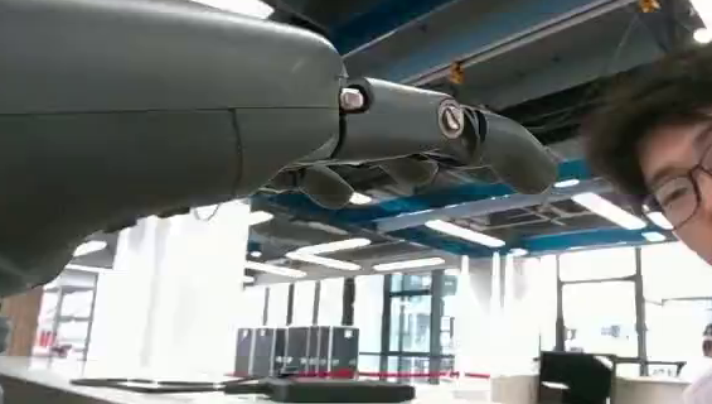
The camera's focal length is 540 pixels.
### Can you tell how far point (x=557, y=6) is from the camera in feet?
approximately 7.7 feet

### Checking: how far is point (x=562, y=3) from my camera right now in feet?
approximately 7.7 feet

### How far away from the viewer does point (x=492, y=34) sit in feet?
approximately 8.5 feet

